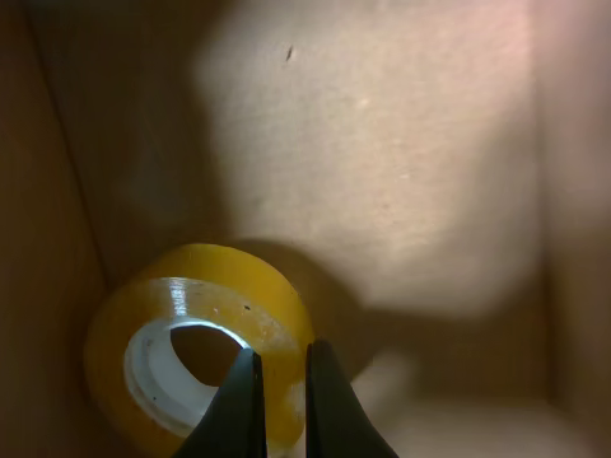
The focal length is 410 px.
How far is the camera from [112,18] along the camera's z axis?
0.359 feet

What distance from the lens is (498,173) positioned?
12.1 cm

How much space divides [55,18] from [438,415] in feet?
0.548

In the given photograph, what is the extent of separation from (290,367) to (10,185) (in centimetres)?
7.6

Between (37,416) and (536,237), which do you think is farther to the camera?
(536,237)

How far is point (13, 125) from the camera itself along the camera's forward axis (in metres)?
0.093

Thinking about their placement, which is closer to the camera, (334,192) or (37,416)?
(37,416)

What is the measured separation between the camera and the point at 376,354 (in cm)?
13.3

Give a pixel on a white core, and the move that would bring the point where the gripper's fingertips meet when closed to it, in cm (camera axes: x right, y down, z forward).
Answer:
(148, 368), offset (-3.9, 0.4, 1.6)

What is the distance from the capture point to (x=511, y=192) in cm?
12.2

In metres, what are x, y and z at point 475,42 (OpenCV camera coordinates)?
(0.046, -0.050, 0.112)

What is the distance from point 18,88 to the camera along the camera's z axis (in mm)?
97

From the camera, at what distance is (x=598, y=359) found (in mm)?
111

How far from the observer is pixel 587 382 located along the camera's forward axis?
4.61 inches

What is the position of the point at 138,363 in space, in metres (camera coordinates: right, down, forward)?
(-0.044, 0.036, 0.107)

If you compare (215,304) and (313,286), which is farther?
(313,286)

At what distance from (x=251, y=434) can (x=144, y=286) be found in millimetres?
44
